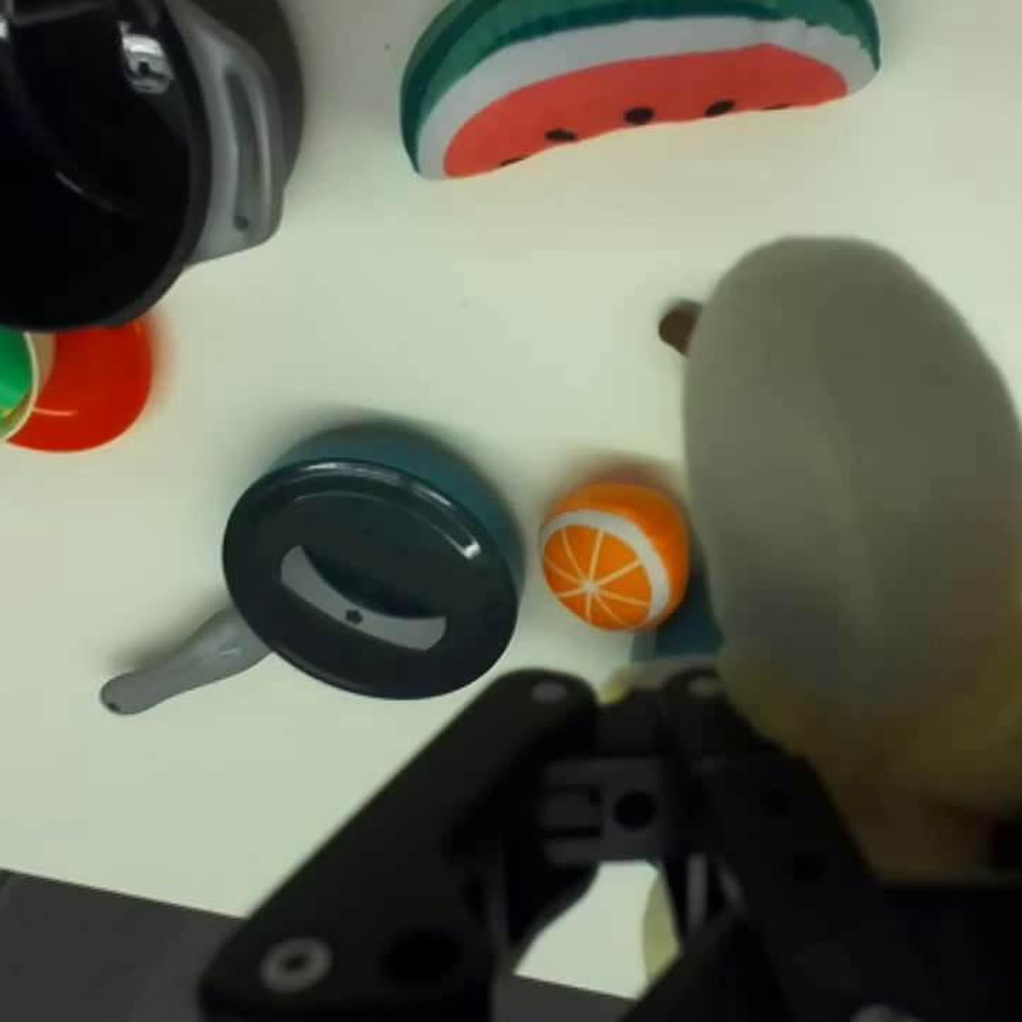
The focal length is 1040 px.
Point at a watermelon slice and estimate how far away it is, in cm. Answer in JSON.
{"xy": [538, 73], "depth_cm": 26.6}
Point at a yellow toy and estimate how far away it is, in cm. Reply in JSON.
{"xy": [974, 643], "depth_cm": 11.2}
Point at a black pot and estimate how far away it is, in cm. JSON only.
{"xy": [40, 144], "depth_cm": 32.6}
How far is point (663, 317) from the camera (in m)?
0.349
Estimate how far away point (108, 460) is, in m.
0.403
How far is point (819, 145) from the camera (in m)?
0.315
